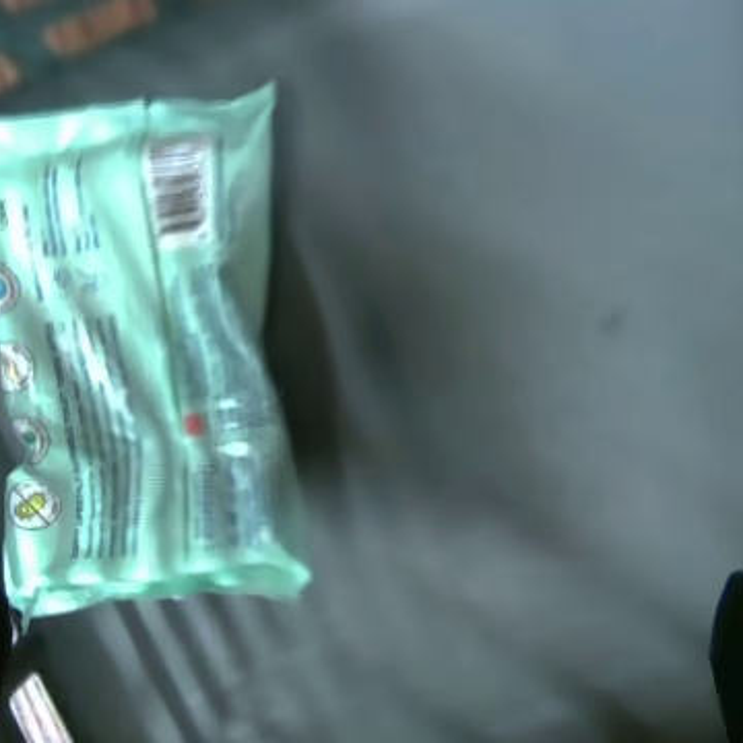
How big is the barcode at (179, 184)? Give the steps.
Real size: about 2.7 cm
Opposite edges: (179, 139), (179, 244)
Size in pixels = 244 - 139 = 105 px
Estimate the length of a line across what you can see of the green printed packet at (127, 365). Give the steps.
Real size: about 12.3 cm
Opposite edges: (97, 108), (154, 596)
Size in pixels = sqrt((154 - 97)^2 + (596 - 108)^2) = 491 px
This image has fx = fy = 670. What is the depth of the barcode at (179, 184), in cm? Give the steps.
Distance from the camera = focal length * real size / size in pixels = 670 * 2.7 / 105 = 17.2 cm
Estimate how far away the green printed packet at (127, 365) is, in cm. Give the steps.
Distance from the camera = focal length * real size / size in pixels = 670 * 12.3 / 491 = 16.8 cm
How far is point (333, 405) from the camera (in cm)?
19.0
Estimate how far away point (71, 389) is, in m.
0.169
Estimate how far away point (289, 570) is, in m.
0.162
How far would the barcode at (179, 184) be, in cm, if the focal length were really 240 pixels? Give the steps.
Distance from the camera = focal length * real size / size in pixels = 240 * 2.7 / 105 = 6.2 cm
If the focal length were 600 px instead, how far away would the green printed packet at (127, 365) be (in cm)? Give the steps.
Distance from the camera = focal length * real size / size in pixels = 600 * 12.3 / 491 = 15.0 cm
